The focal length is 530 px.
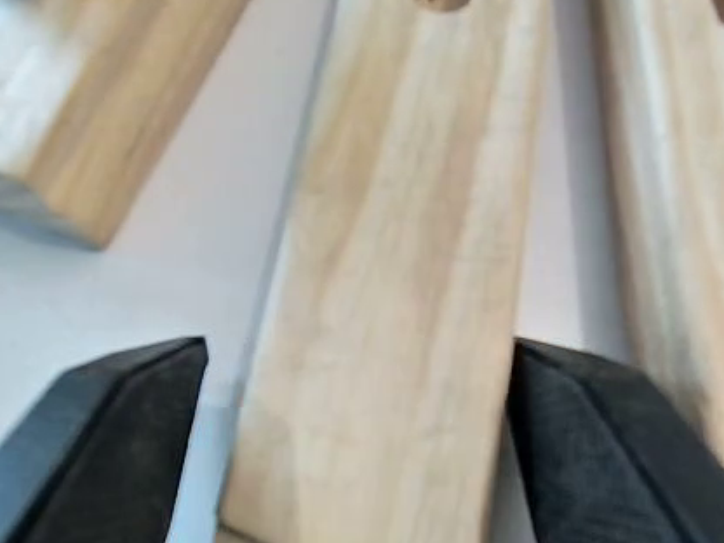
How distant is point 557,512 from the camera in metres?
0.075

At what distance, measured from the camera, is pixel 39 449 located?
0.057m

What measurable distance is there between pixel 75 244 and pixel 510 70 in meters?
0.094

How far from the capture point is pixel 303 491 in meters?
0.078

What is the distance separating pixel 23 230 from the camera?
0.361 ft

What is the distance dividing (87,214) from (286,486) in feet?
0.217

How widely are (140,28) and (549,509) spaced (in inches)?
4.44

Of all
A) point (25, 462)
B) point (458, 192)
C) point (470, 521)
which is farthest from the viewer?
point (458, 192)

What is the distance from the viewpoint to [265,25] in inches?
5.27

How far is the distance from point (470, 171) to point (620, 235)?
35 mm

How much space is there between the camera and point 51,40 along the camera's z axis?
98mm

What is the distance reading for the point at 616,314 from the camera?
10.6cm

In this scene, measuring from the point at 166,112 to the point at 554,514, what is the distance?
0.108 metres

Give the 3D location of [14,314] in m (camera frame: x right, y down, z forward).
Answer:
(-0.070, 0.009, 0.103)

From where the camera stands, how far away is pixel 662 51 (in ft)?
0.357

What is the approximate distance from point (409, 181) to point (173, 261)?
0.166 feet

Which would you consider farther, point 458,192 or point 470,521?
point 458,192

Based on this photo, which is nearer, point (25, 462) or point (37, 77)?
point (25, 462)

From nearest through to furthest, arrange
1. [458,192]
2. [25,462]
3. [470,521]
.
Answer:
[25,462] → [470,521] → [458,192]

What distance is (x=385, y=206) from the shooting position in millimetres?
98

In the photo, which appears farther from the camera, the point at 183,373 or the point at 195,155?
the point at 195,155

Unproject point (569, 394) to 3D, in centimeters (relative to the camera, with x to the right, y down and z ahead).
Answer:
(3.0, 1.8, 7.6)

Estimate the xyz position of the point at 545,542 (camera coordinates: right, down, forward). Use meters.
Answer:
(0.028, 0.041, 0.078)
